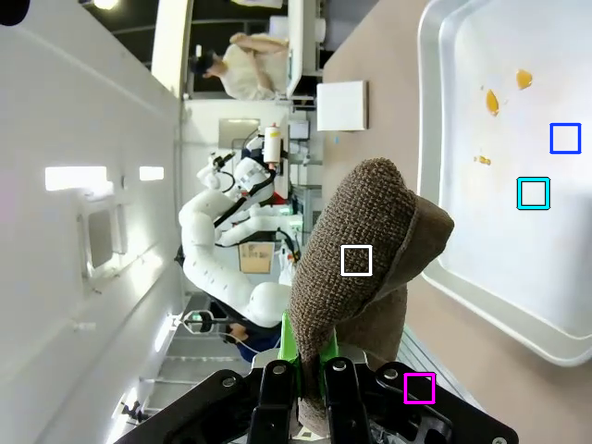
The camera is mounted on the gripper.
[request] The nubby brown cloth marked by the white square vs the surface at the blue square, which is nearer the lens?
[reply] The nubby brown cloth marked by the white square.
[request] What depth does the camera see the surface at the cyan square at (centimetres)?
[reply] It's about 27.4cm away.
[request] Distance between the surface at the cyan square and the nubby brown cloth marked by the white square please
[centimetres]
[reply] They're about 28.1cm apart.
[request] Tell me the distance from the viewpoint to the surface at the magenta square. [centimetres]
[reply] I'd estimate 8.7cm.
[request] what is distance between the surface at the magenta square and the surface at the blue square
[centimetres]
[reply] Around 27.2cm, point to point.
